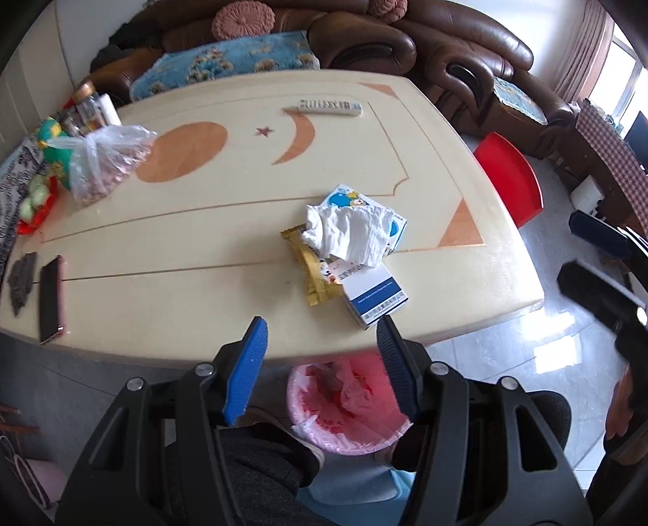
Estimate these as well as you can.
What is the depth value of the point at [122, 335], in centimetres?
24.2 cm.
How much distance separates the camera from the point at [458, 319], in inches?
11.4 in.
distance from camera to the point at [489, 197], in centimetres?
40.2 cm.
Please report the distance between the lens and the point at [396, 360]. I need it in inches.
3.5 in.
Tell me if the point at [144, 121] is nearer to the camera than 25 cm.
No.
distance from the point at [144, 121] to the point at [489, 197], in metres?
0.851 m.
